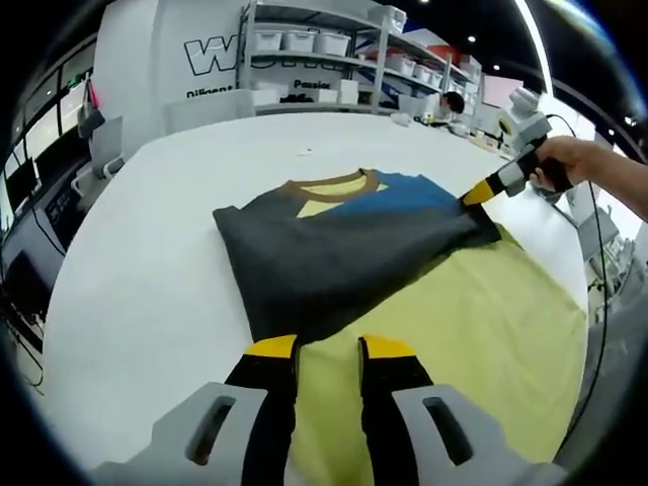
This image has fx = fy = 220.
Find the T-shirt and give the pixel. <334, 263>
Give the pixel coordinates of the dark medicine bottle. I don't see a dark medicine bottle.
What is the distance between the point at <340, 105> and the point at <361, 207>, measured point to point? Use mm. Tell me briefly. 2308 millimeters or so.
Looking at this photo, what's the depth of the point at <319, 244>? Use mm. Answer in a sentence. Its depth is about 179 millimeters.
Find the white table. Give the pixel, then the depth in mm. <152, 253>, 164 millimeters
